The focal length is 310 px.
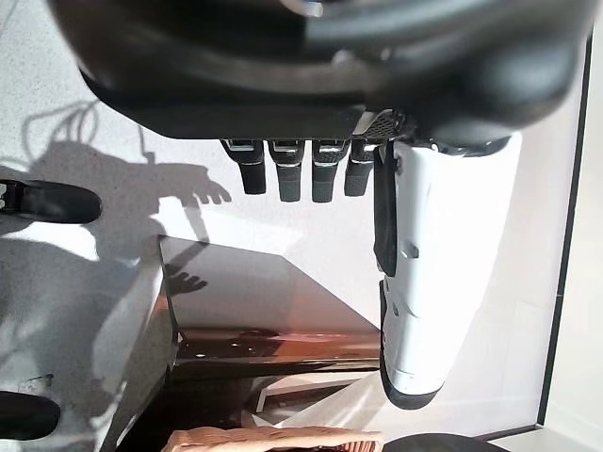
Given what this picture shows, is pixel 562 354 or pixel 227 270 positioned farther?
pixel 562 354

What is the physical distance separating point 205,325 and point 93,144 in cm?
45.1

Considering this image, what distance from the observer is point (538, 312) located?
150.1cm

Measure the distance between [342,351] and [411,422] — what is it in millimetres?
916

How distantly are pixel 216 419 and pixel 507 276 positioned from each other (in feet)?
4.532

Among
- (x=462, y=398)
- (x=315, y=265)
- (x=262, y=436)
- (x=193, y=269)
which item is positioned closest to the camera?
(x=262, y=436)

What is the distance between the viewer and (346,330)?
43.2cm

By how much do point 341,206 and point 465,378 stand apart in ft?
3.050

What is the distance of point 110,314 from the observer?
61.0 centimetres

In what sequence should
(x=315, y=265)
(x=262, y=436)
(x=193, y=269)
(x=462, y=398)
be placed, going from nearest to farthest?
(x=262, y=436) → (x=193, y=269) → (x=315, y=265) → (x=462, y=398)

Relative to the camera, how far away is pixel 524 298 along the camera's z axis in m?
1.419

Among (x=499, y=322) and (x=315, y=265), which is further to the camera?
(x=499, y=322)

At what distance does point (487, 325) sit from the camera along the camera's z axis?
4.172 feet

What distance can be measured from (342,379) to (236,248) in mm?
403

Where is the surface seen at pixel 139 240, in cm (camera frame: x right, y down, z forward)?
(-33.4, 3.4, 62.5)

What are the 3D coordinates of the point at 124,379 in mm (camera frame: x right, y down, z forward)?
(-367, 316, 631)

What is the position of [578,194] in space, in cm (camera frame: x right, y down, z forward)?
(147.5, -16.1, 164.5)

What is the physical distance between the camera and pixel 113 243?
0.602 m

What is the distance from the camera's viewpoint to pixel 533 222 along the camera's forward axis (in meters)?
1.427

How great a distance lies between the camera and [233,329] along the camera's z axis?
0.344m

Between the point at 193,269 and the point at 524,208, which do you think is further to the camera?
the point at 524,208

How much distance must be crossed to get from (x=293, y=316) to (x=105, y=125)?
0.499 metres

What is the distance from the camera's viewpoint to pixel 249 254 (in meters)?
0.697
